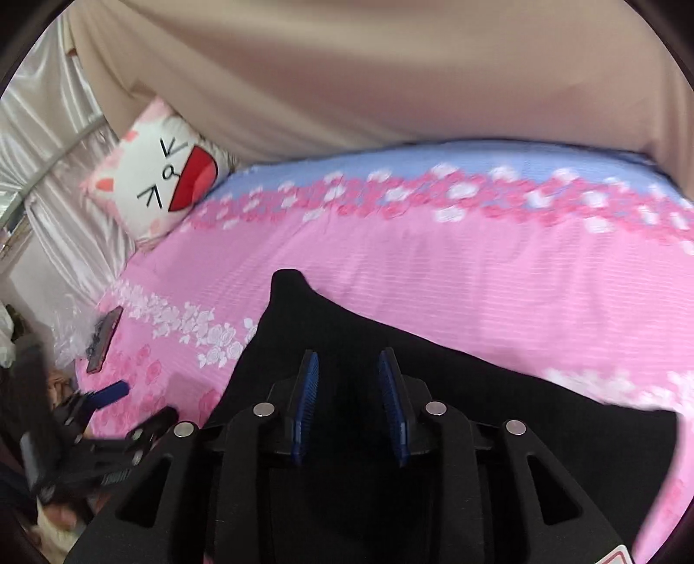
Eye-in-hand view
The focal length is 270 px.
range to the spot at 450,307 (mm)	194
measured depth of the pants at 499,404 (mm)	132
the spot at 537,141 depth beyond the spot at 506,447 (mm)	218
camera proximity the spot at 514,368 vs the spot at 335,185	spot at 514,368
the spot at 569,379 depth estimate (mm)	135
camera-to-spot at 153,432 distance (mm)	145
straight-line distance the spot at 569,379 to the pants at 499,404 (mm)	66
